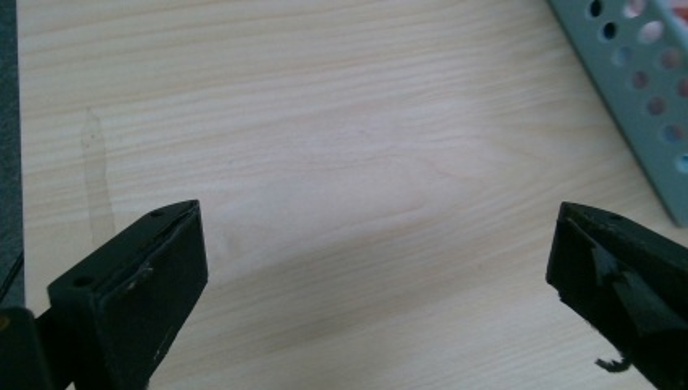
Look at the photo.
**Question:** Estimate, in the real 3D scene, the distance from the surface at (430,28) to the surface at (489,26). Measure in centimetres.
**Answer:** Straight line: 3.6 cm.

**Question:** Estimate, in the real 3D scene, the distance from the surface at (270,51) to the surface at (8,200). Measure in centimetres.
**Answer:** Straight line: 14.5 cm.

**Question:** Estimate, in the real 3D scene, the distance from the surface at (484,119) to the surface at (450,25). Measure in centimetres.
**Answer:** Straight line: 6.2 cm.

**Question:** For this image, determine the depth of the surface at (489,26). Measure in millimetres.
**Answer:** I'd say 205 mm.

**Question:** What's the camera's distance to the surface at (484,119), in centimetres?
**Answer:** I'd say 18.6 cm.

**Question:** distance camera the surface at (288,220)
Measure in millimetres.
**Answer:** Estimated at 162 mm.

